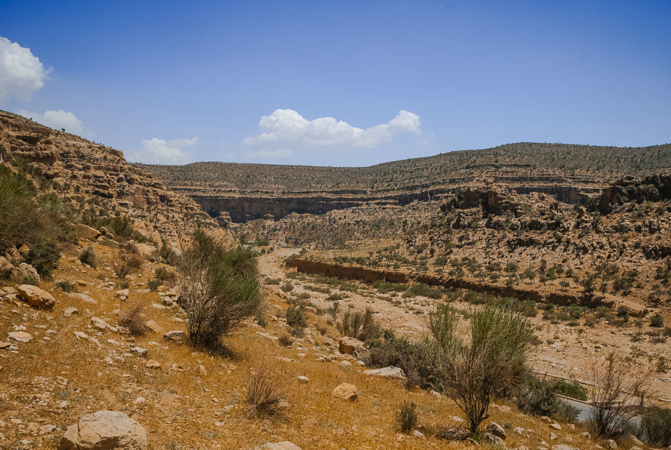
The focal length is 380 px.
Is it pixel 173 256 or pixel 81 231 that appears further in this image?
pixel 173 256

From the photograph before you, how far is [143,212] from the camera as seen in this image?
1519 inches

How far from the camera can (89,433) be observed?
13.8 ft

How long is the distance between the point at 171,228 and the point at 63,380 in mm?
35067

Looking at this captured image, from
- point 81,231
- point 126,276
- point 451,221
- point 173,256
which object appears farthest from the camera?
point 451,221

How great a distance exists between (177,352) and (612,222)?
122 ft

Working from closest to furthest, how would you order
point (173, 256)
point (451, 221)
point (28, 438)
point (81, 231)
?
1. point (28, 438)
2. point (81, 231)
3. point (173, 256)
4. point (451, 221)

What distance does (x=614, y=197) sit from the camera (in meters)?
35.3

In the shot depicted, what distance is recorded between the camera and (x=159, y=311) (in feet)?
41.3

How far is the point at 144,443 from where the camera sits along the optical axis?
4.51 meters

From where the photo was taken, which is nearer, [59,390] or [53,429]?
[53,429]

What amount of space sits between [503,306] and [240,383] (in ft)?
19.6

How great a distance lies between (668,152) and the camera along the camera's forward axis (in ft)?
204

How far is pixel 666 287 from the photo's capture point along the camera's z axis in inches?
913

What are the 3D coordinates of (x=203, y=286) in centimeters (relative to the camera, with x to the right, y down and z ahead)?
(-358, 168, 1050)

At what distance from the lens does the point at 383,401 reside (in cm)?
959

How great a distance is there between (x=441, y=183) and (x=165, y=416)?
74609 mm

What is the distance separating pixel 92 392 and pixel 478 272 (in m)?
32.4

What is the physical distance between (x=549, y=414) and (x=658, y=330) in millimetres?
13219

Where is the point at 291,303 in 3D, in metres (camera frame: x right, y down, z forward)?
(-2.80, 5.18, 24.93)

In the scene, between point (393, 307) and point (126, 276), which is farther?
point (393, 307)

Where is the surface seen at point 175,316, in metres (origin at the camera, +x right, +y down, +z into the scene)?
(-5.21, 3.03, 12.67)

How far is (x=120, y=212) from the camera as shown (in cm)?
3303
